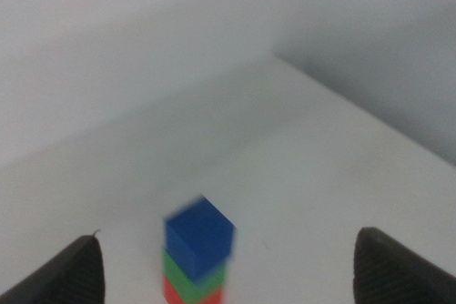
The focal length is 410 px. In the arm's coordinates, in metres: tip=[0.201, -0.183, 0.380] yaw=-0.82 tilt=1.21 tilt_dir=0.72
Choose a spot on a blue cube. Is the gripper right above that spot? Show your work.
Blue cube: pixel (199, 238)
Going straight down, the gripper lands: below the image
Error right in the image ≈ -0.003 m
Error up in the image ≈ 0.170 m
Image right, in the arm's axes = (cos(yaw), sin(yaw)) = (cos(-0.82), sin(-0.82)) = (0.682, -0.731)
Image up, in the arm's axes = (-sin(yaw), cos(yaw)) = (0.731, 0.682)
Move = error right · image right + error up · image up = -0.003 · (0.682, -0.731) + 0.170 · (0.731, 0.682) = (0.122, 0.118) m
Target = tip + move = (0.201, -0.183) + (0.122, 0.118) = (0.323, -0.065) m
Distance to move = √(0.122² + 0.118²) = 0.170 m
Lined up (within 0.02 m)? 0.170 ≥ 0.02, so no
